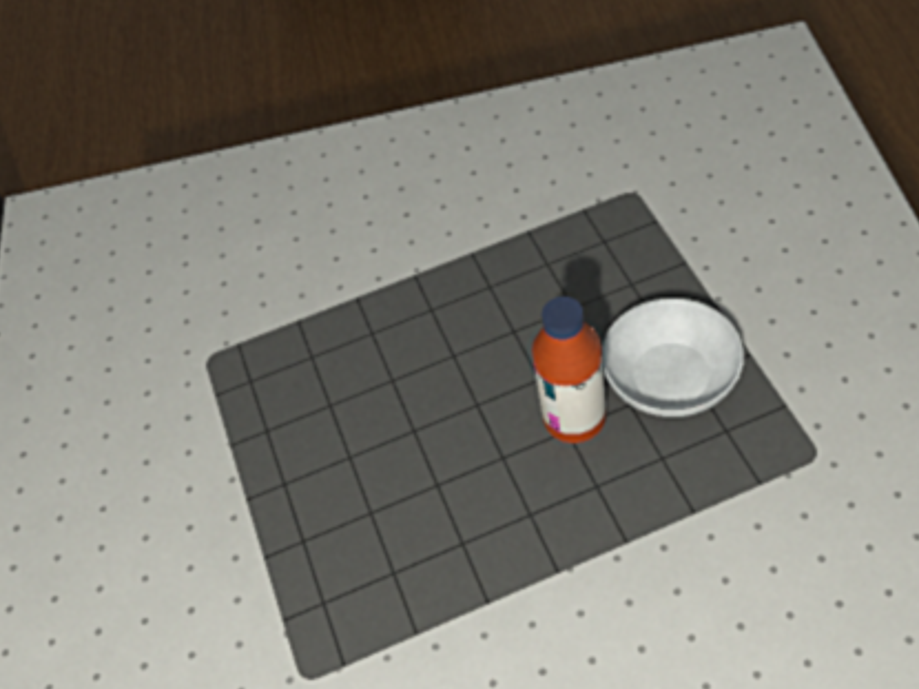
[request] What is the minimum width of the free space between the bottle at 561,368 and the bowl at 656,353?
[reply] 6 mm.
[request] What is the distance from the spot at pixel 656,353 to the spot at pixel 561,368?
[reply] 148 mm.
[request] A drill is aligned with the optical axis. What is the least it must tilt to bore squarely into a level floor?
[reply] 38°.
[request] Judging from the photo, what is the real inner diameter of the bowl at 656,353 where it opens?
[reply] 112 mm.
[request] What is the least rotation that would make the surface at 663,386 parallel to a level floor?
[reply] 0°.
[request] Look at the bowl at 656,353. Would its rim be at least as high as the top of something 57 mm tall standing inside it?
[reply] Nope.
